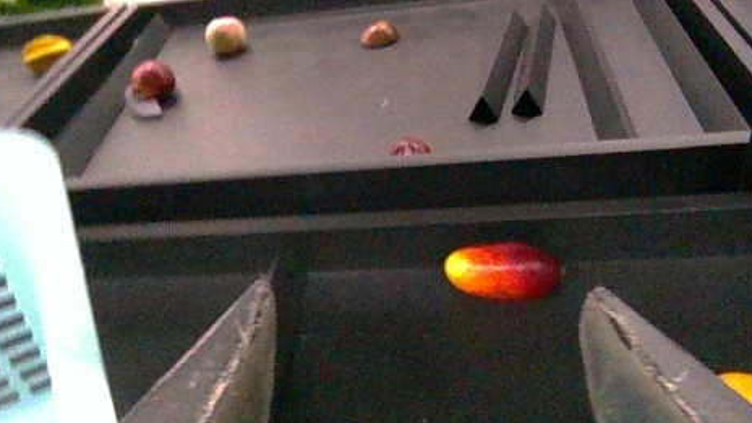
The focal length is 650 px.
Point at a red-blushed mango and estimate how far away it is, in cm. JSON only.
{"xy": [501, 271], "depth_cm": 68.5}
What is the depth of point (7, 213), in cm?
32.5
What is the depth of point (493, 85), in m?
1.05
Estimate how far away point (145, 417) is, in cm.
6.9
